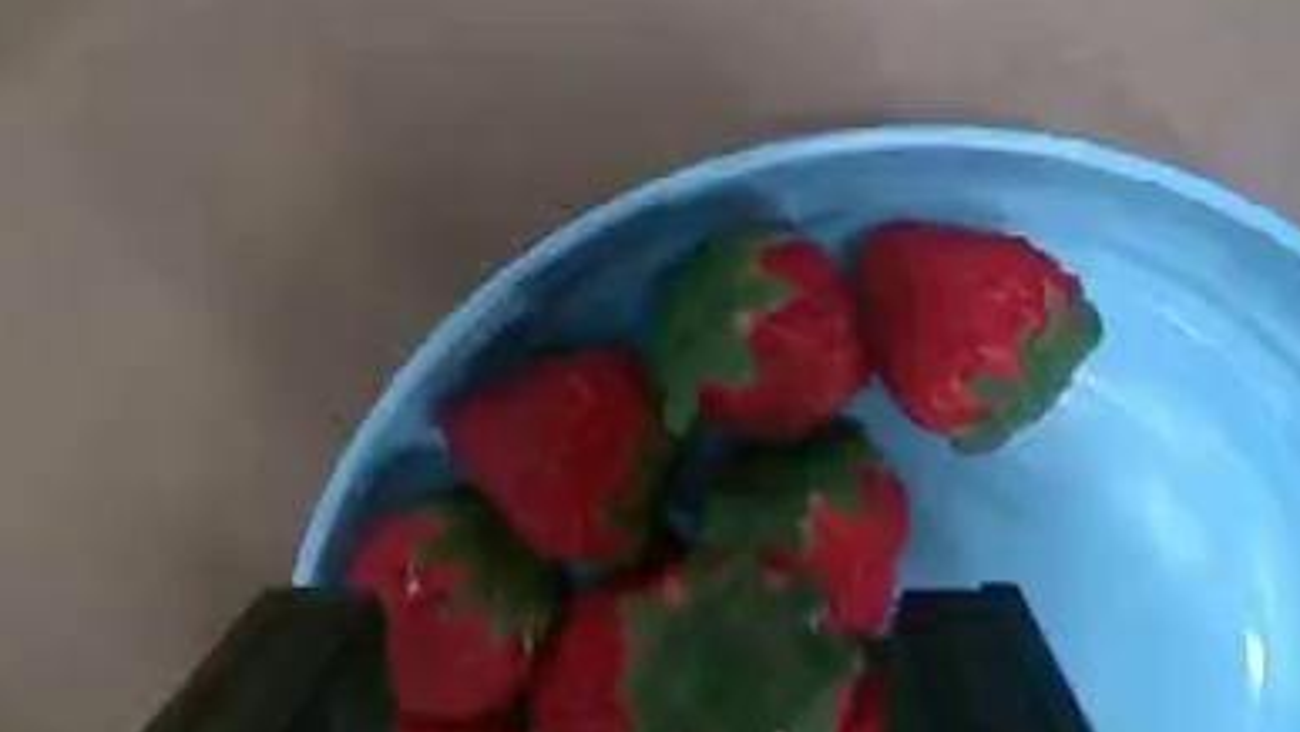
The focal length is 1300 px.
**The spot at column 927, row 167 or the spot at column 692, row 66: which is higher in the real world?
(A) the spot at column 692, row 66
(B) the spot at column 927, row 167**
B

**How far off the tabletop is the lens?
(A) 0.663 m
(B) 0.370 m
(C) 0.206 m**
C

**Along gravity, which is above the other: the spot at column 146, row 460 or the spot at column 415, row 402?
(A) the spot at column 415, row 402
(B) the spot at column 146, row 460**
A

